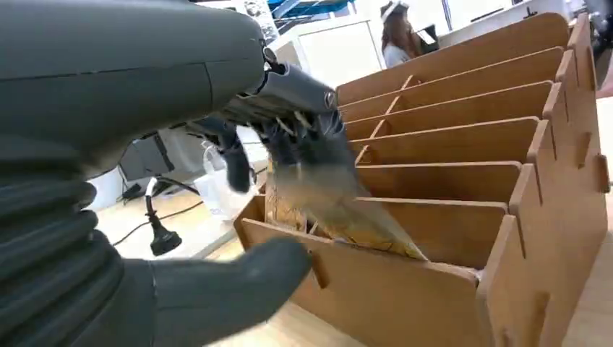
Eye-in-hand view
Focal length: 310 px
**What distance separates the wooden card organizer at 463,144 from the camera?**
17 cm.

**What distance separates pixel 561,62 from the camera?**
15 cm.

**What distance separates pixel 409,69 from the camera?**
25 cm.

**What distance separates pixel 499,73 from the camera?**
19 cm.

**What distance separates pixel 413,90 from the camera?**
23 cm.

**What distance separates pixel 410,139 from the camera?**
19 cm.

